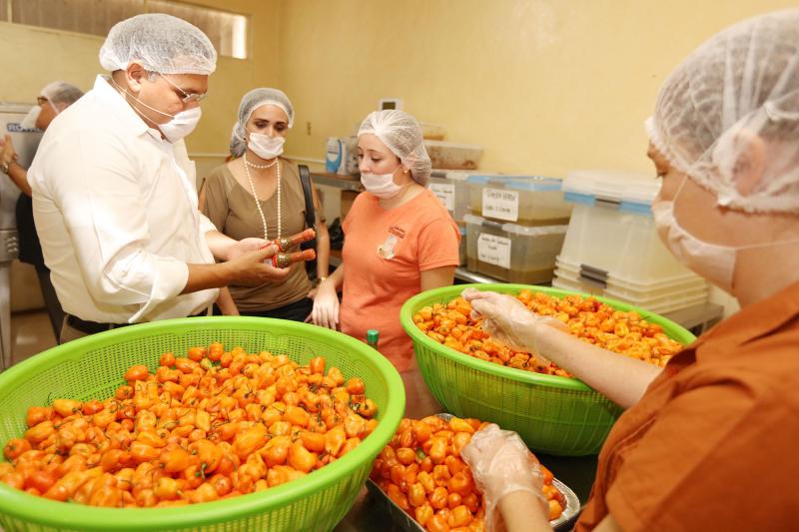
deeper object, the plastic storage bin seen at (x=634, y=291) vs the clear plastic glove seen at (x=502, y=469) ... the plastic storage bin
farthest of the white face mask seen at (x=695, y=250) and the surface at (x=354, y=320) ... the surface at (x=354, y=320)
camera-nearest of the surface at (x=546, y=142) and the surface at (x=587, y=191) ... the surface at (x=587, y=191)
the white plastic lid seen at (x=613, y=185) z distance from camera ... 1.87 m
the surface at (x=737, y=216) camera distance ... 0.74 m
true distance the white face mask seen at (x=695, y=250) to the plastic storage bin seen at (x=634, y=291) ... 1.16 m
